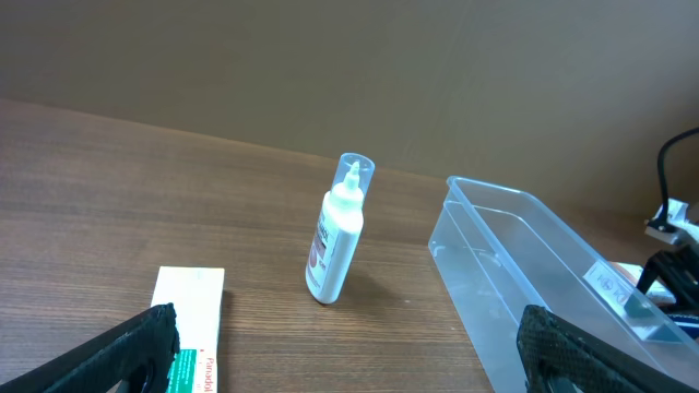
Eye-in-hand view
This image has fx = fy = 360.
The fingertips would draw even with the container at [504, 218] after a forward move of 0.34 meters.
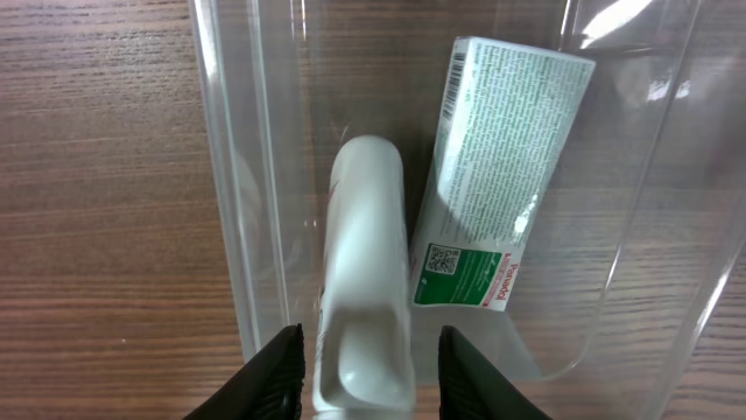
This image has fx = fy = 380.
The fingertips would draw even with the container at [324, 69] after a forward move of 0.11 meters.
